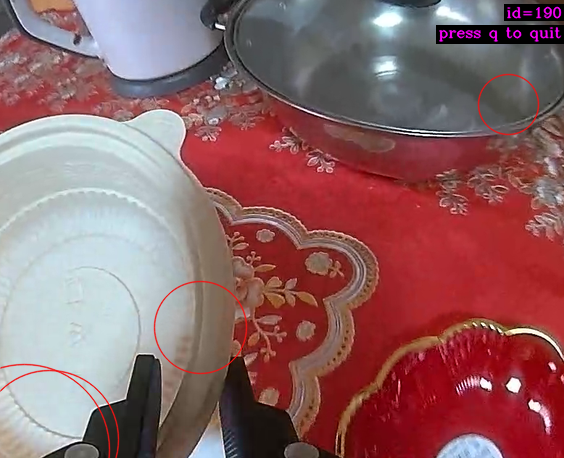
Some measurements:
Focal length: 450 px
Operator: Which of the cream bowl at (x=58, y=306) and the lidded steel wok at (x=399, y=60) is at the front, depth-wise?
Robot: The cream bowl.
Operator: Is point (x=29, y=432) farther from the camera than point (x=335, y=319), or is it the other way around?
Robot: Point (x=335, y=319).
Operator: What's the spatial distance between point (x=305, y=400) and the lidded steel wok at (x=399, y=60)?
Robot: 299 mm.
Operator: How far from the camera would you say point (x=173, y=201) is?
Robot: 132 mm.
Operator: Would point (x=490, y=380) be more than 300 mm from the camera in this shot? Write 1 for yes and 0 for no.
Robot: 0
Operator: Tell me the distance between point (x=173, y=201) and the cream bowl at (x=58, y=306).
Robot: 75 mm.
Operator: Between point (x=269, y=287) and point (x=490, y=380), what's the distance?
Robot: 149 mm.
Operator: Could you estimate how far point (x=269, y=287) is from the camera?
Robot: 284 mm.
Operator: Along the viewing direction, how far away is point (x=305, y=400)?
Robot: 239 mm.
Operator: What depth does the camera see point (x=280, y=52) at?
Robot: 349 mm.
